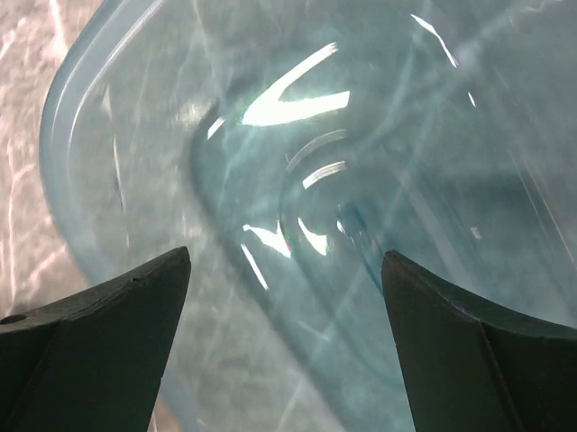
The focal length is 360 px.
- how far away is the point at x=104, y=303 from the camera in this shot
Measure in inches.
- It's about 3.5 inches away.
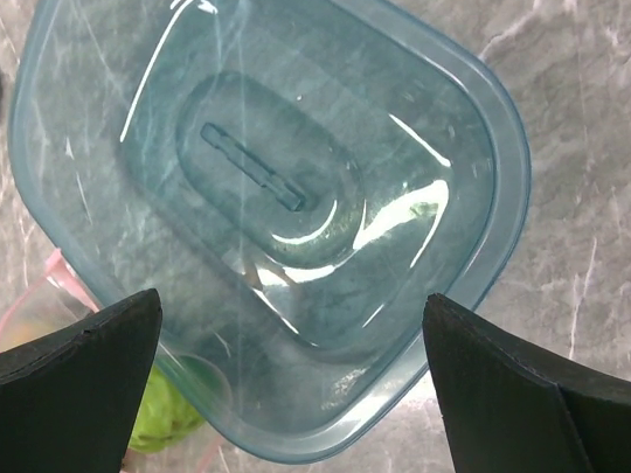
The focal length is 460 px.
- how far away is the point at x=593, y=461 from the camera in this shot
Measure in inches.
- It's about 2.4 inches away.
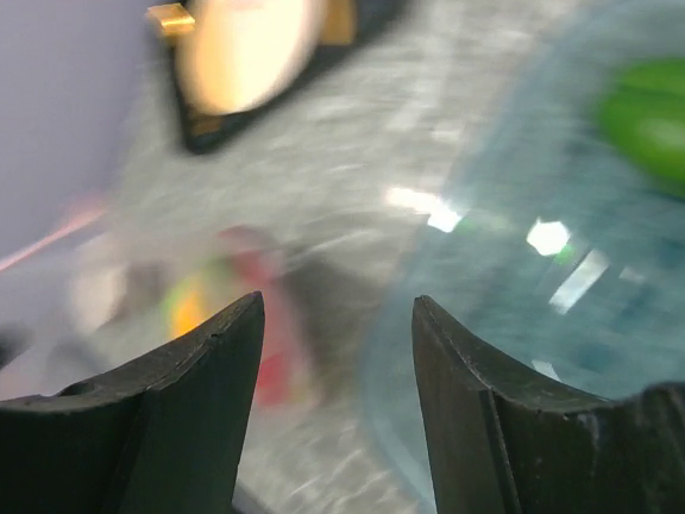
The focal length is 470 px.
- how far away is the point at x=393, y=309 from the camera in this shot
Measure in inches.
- It's about 16.7 inches away.
